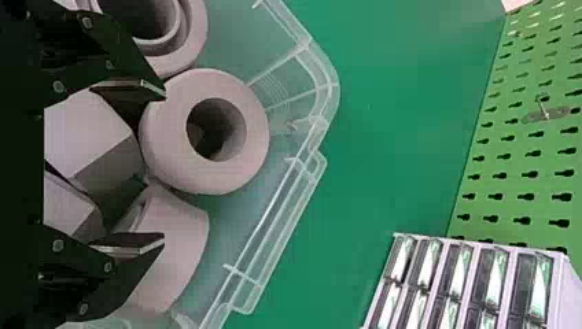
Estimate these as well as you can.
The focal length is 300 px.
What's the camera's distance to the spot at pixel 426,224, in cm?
~57 cm.
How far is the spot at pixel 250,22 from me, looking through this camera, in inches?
~10 in.
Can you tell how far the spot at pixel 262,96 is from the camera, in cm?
~32 cm.
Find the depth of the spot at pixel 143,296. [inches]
~8 in.
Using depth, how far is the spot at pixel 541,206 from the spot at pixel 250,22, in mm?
~570 mm.
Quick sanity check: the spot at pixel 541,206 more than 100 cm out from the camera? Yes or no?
No.
